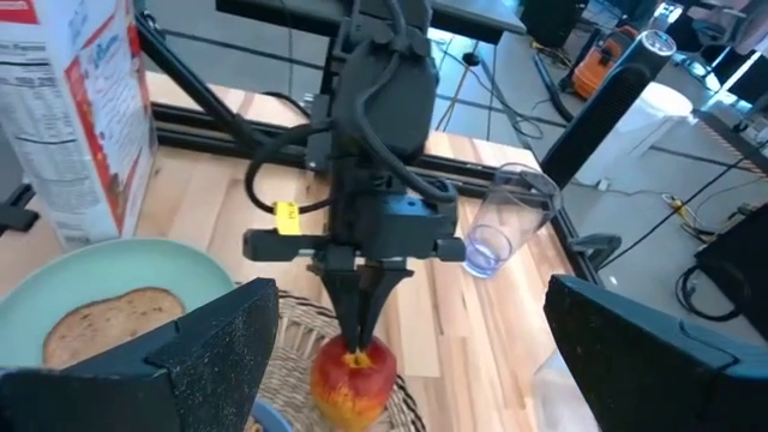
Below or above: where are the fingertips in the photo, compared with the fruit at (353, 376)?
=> above
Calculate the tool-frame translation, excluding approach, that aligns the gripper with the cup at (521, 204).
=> right 15.1 cm, then down 8.5 cm
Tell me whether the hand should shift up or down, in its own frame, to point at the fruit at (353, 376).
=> down
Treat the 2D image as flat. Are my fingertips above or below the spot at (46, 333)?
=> above
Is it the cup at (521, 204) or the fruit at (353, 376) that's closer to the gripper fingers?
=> closer: the fruit
